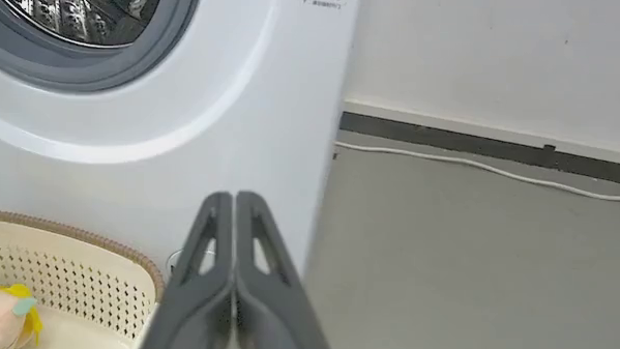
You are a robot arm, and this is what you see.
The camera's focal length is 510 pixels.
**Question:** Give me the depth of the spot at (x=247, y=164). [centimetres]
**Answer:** 49.4 centimetres.

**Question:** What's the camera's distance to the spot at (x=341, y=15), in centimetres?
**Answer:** 39.5 centimetres.

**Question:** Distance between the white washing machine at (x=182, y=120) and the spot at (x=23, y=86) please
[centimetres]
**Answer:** 18.8 centimetres.

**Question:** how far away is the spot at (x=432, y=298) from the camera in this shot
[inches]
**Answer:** 30.4 inches.

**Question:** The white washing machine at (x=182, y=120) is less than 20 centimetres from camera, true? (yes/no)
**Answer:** No.

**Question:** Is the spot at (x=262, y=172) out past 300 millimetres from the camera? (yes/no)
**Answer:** Yes.

